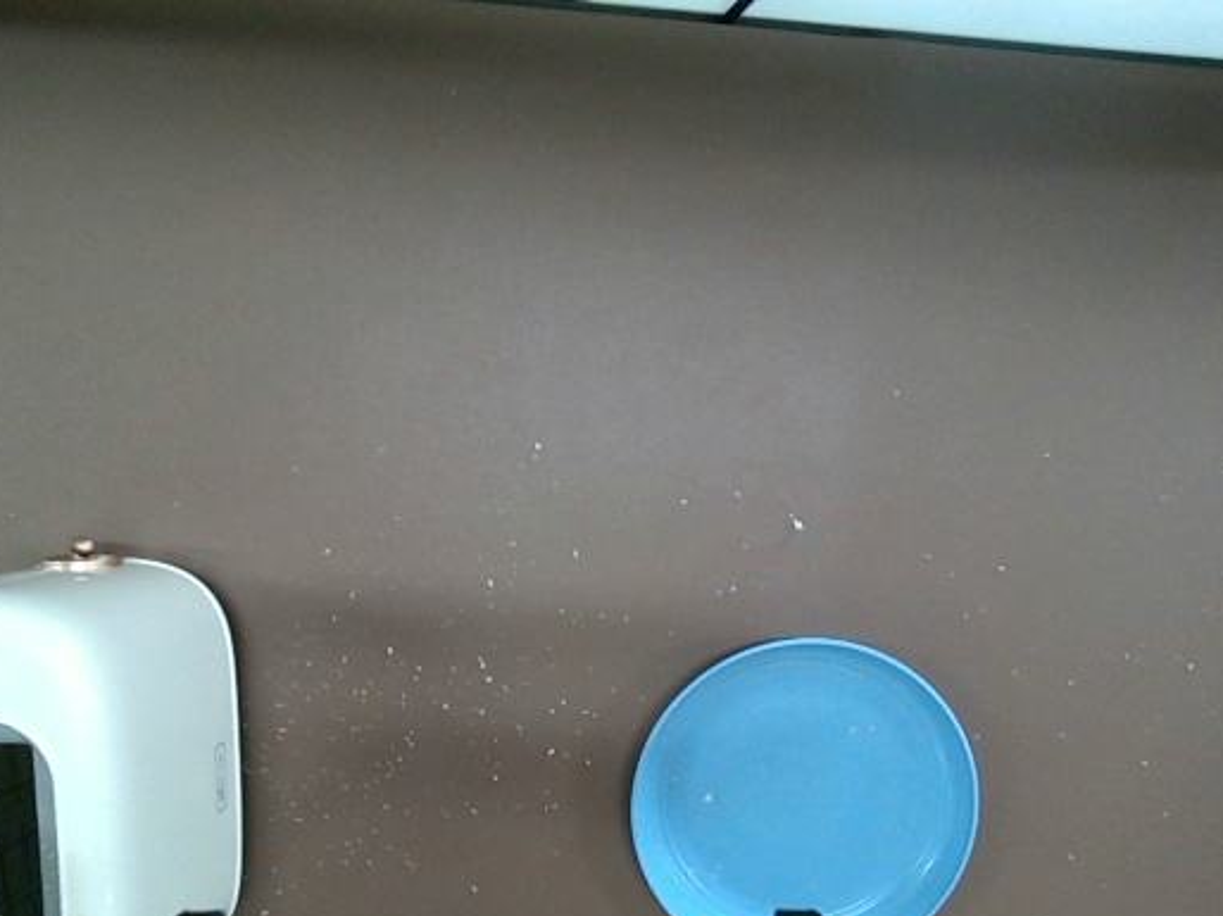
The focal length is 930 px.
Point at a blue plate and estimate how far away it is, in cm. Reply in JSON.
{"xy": [807, 795], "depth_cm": 54.0}
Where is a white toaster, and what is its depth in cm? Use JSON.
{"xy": [53, 714], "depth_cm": 37.2}
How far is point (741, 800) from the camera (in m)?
0.540
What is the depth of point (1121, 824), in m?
0.550
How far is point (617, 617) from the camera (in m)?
0.534
